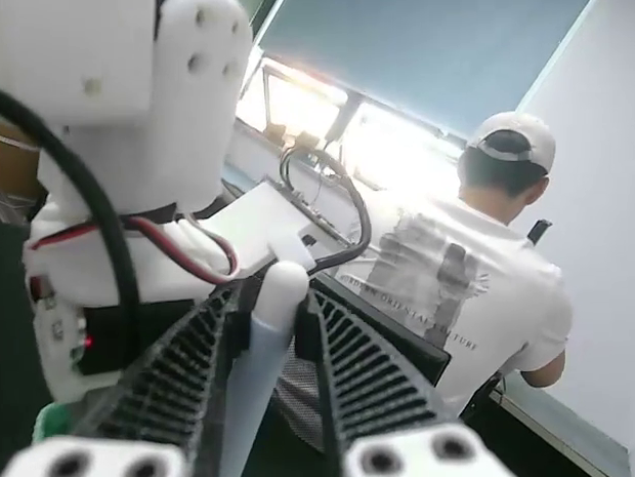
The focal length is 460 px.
Operator: Please verify whether the lens is less than 60 centimeters from the surface at column 531, row 439. (yes/no)
Robot: no
Operator: Estimate how far from the lens the white marker near column 264, row 342 is. Tell me briefly.
Robot: The camera is 12.9 centimeters from the white marker near column 264, row 342.
Operator: Can you tell me which is farther away, the surface at column 435, row 199 or the surface at column 110, row 259? Tell me briefly.
Robot: It's the surface at column 435, row 199.
